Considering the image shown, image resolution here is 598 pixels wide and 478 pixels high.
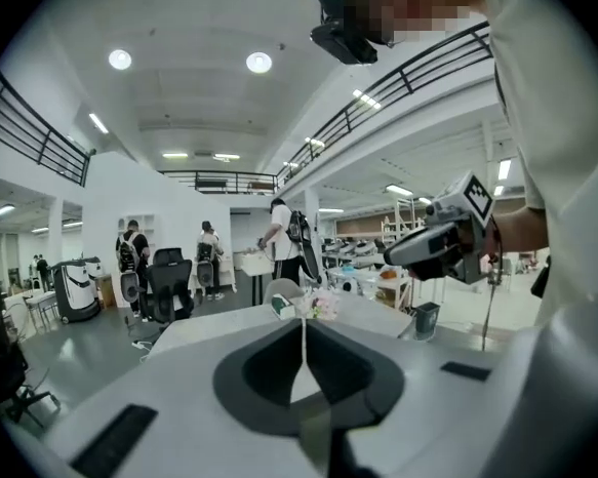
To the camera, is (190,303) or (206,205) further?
(206,205)

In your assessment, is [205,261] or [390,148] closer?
[390,148]

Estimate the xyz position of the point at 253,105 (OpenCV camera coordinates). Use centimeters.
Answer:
(-162.3, -472.4, 439.7)

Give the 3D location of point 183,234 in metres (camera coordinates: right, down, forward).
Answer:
(-2.658, -0.121, 3.105)

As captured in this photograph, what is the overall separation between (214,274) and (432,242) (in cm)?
344.6

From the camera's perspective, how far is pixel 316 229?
143.14 inches

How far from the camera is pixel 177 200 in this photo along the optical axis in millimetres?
3044

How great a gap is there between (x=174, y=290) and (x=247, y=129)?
6.766 metres

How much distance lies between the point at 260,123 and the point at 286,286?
6.674 meters

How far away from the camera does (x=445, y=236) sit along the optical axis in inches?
5.62

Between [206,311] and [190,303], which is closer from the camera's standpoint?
[190,303]

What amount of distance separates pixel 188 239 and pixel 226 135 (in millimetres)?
5278

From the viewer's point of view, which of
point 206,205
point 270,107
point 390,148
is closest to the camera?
point 390,148

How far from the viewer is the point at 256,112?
475.9 centimetres

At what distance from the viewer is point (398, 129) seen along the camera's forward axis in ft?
5.291

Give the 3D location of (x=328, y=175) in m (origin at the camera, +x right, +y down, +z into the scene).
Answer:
(0.615, -1.330, 3.085)

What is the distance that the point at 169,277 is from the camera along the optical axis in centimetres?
133.5

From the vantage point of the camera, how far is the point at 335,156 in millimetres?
2753

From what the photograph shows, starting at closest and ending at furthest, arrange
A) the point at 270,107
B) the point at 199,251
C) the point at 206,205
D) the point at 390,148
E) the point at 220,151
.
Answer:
the point at 390,148 < the point at 199,251 < the point at 206,205 < the point at 270,107 < the point at 220,151

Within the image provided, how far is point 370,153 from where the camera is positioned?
2112 millimetres

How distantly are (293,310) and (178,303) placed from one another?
4.816 feet

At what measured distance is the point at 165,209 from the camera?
2.883 m

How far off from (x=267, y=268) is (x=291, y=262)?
442 millimetres
